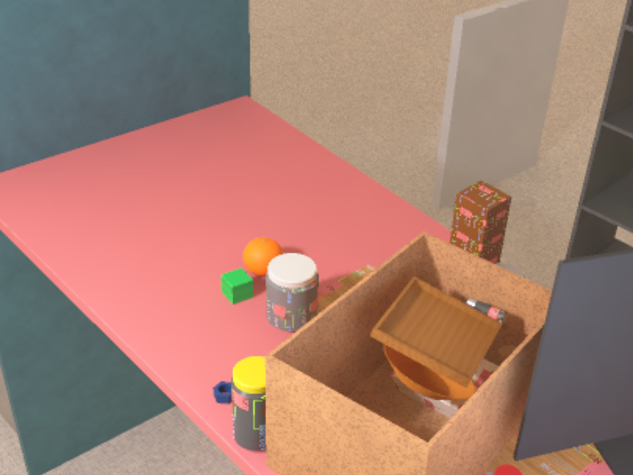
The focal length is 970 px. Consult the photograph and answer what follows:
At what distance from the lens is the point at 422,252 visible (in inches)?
60.62

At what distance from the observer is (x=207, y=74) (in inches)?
88.05

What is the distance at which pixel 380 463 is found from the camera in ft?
4.033

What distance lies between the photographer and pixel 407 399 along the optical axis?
1524 millimetres

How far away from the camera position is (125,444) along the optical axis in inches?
101.98

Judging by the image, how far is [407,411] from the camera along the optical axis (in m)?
1.501

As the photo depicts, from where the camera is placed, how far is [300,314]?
162.9cm

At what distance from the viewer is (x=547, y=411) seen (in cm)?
128.2

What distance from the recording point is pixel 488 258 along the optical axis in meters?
1.711

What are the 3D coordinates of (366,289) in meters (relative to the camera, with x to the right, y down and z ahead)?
(0.074, 0.077, 1.431)
